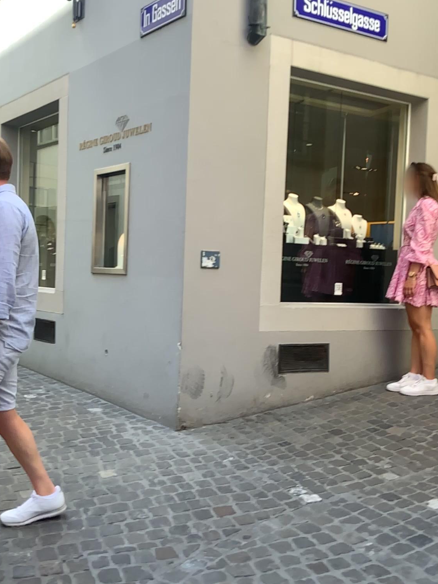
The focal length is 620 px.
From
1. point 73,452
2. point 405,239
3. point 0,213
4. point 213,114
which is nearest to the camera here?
point 0,213

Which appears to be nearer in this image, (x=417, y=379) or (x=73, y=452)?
(x=73, y=452)

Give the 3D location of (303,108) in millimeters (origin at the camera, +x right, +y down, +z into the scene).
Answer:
(675, -1462, 4933)

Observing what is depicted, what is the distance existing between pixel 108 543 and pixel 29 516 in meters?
0.40

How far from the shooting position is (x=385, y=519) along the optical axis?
111 inches

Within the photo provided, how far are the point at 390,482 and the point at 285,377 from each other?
4.71 ft

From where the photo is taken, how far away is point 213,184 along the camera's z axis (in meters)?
4.18

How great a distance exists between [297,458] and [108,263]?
2.28 meters

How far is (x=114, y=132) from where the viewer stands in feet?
16.0

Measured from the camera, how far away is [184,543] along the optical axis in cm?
265

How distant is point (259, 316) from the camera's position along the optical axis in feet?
14.5

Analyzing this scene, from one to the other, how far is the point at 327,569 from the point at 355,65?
3675mm

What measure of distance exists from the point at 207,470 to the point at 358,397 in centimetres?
169

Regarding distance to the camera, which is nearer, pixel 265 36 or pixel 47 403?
pixel 265 36

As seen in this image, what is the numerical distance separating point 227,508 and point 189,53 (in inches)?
111

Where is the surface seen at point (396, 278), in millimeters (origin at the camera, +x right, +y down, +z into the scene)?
(1328, -105, 4622)

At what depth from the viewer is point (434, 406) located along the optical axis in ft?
14.3

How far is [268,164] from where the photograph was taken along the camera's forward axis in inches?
172

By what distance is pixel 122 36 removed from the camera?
4842 millimetres

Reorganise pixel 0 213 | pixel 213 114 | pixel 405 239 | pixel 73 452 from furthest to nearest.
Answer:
pixel 405 239
pixel 213 114
pixel 73 452
pixel 0 213

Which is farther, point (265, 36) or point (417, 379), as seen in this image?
point (417, 379)

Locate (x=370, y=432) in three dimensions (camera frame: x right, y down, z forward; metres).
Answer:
(0.97, 0.90, 3.97)

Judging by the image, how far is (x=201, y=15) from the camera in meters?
4.06
